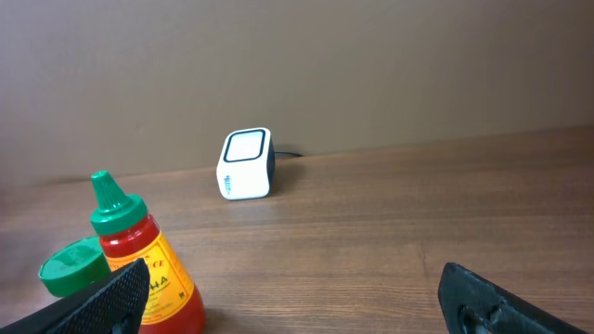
With respect to the gripper, is the green-lidded jar seen at (x=75, y=267) located on the left or on the right?
(A) right (B) left

B

How far in front of the tool tip does the green-lidded jar seen at (x=75, y=267) sit along the approach axis, ignoring sideways offset?
(A) 0.23m (B) 0.15m (C) 0.34m

B

